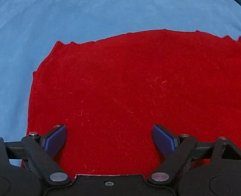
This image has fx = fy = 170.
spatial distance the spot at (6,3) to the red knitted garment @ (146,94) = 0.547m
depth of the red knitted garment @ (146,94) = 0.180m
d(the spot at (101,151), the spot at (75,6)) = 0.355m
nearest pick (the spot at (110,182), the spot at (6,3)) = the spot at (110,182)
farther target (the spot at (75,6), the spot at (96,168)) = the spot at (75,6)
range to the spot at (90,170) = 0.125m
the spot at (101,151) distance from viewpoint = 0.136m
